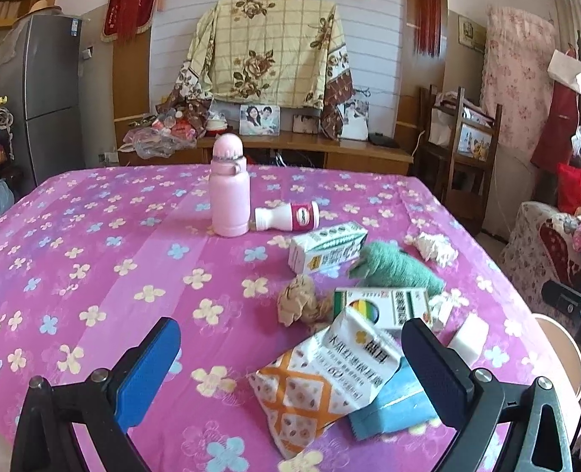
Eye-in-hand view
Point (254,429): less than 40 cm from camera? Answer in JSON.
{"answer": true}
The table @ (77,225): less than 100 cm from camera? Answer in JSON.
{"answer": true}
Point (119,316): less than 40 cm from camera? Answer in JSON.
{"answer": true}
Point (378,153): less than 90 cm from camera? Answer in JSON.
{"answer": false}
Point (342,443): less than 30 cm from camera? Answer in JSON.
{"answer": true}
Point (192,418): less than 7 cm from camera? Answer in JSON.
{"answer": false}
